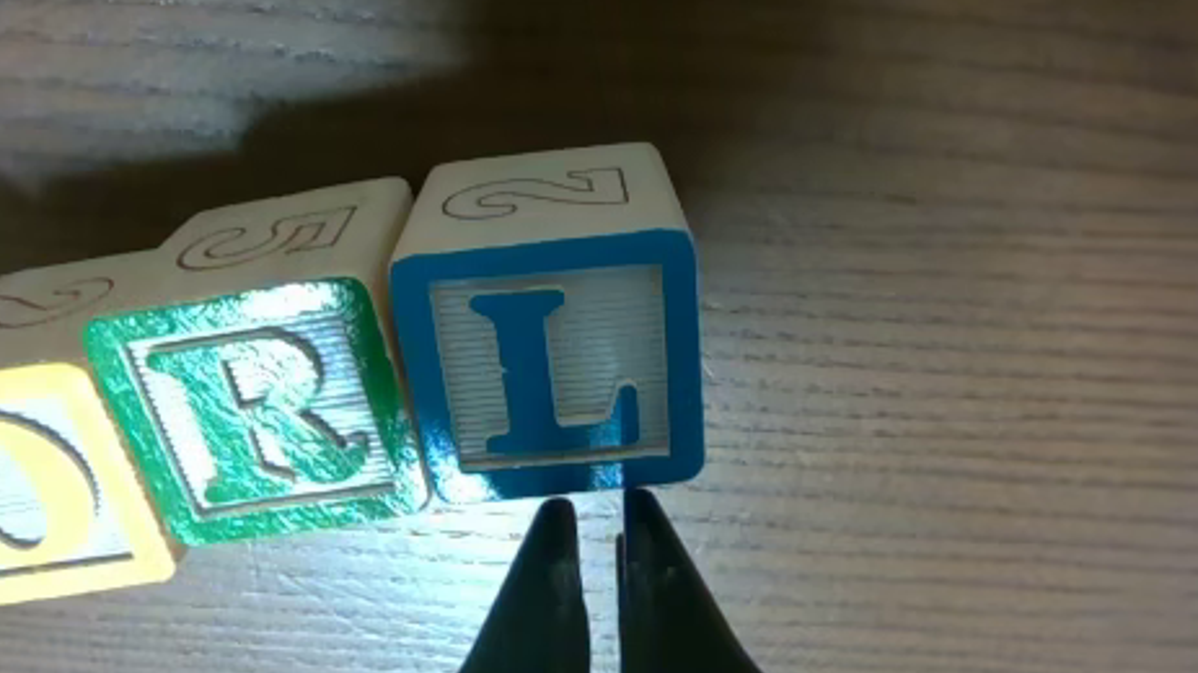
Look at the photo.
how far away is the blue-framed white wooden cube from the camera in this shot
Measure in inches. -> 3.2 inches
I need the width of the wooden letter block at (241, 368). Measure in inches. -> 1.2 inches
